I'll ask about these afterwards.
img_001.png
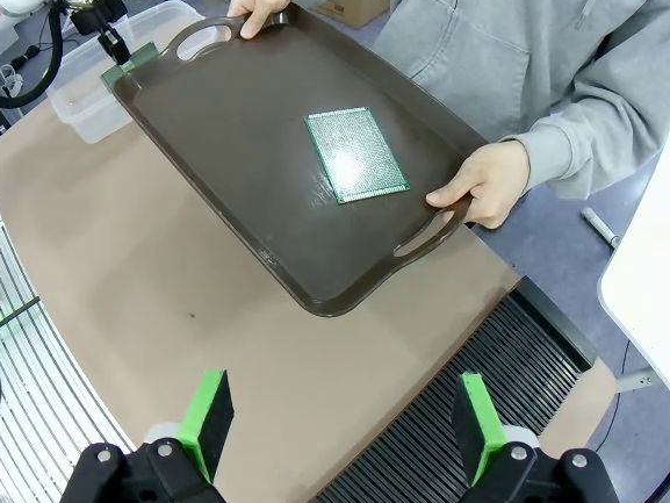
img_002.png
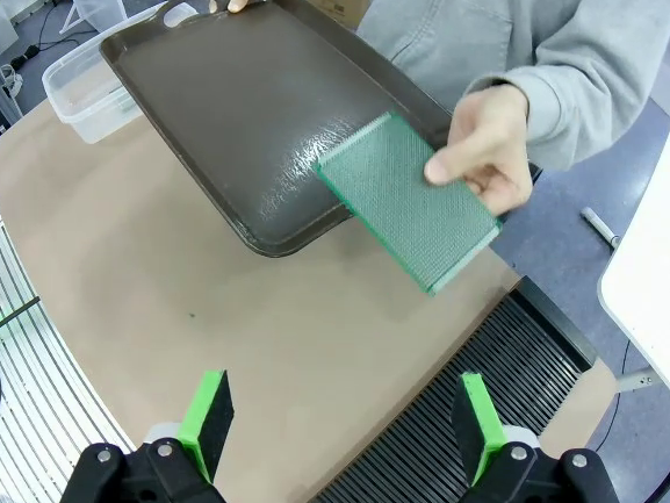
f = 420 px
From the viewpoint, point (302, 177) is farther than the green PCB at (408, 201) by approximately 97 mm.
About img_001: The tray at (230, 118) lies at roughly 491 mm from the camera.
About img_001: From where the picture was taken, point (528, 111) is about 563 mm away.
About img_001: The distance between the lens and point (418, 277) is 617 mm.
